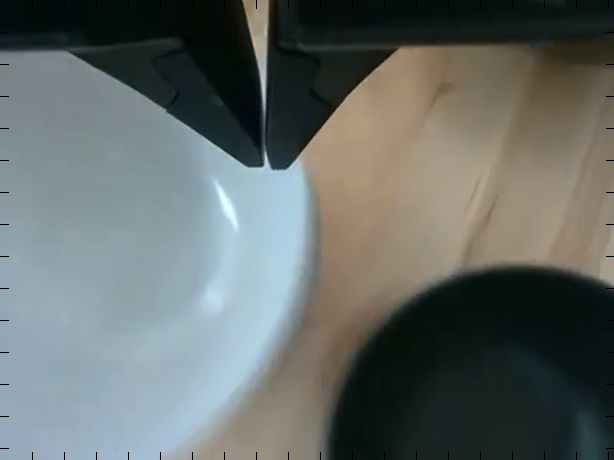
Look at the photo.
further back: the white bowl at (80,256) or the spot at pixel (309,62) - the white bowl at (80,256)
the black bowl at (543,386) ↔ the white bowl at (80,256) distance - 24.1 cm
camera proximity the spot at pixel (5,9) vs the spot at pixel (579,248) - the spot at pixel (5,9)
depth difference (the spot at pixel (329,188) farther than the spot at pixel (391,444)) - 3.5 cm
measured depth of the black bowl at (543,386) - 22.7 cm
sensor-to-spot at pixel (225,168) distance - 24.6 cm
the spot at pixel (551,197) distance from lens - 25.7 cm
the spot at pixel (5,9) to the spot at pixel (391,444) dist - 23.7 cm
